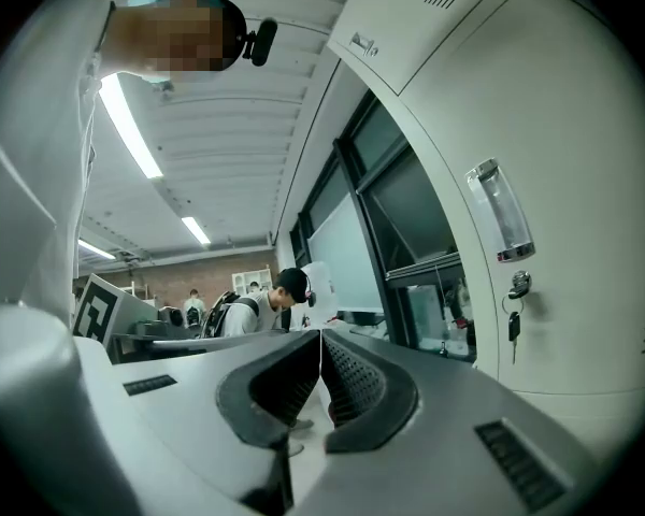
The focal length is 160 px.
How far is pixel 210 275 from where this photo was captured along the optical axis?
3840 mm

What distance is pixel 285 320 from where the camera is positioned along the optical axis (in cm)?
187.4

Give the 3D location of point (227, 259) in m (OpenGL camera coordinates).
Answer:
(-2.612, -0.060, -4.084)

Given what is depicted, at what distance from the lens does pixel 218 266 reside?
396.6 centimetres

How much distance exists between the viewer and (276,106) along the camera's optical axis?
123.8cm

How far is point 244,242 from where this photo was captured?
13.691 feet

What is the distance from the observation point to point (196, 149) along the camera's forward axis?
1.388 meters

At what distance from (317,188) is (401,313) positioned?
1.970 meters

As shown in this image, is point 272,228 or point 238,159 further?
point 272,228

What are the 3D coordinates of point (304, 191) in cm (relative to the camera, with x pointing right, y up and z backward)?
(-27.5, 102.8, -239.8)

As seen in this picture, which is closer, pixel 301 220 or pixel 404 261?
pixel 404 261

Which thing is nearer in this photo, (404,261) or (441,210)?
(441,210)

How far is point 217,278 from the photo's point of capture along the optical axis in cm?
388.4

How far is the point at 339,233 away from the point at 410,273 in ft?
3.515

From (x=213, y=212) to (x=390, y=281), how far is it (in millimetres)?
3196

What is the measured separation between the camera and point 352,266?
1799mm

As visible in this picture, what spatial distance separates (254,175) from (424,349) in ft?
9.540
